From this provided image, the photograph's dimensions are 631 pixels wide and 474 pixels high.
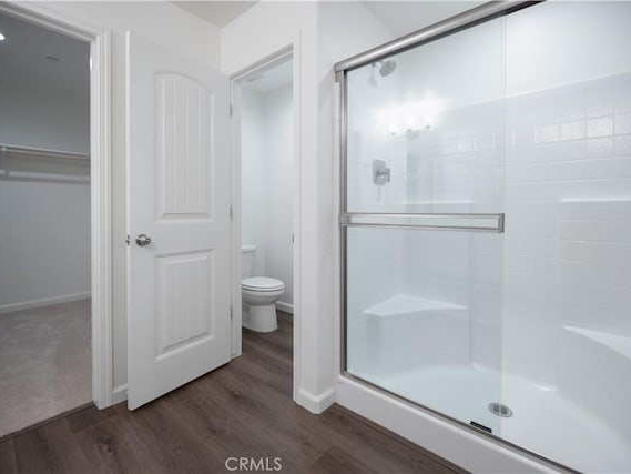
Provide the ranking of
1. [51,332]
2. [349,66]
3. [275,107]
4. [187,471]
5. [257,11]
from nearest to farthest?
[187,471], [349,66], [257,11], [51,332], [275,107]

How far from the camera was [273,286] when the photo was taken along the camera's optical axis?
106 inches

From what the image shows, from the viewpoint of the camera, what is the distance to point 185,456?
1.36m

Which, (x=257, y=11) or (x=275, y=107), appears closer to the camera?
(x=257, y=11)

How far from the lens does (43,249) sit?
11.5 ft

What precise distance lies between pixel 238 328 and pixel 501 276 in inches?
70.0

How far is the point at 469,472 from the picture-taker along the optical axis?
1275 mm

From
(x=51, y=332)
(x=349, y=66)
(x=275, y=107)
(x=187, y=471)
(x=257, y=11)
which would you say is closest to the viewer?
(x=187, y=471)

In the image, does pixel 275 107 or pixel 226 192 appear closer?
pixel 226 192

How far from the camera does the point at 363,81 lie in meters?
1.73

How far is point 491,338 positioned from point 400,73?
5.11 ft

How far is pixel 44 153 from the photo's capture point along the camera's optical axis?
11.1ft

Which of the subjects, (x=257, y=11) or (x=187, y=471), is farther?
(x=257, y=11)

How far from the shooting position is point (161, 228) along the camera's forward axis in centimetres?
174

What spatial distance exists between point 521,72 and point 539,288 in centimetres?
127

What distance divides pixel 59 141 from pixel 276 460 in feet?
13.4

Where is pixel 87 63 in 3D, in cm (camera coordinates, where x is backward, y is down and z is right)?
(-290, -159, -210)

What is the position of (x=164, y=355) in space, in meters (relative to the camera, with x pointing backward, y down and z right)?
(-1.79, 0.67, -0.85)

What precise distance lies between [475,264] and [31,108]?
452 cm

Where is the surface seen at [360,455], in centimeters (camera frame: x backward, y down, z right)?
(-137, 94, 20)

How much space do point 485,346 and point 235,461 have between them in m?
1.41

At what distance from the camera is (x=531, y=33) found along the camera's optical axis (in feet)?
6.12

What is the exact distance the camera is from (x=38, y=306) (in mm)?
3450
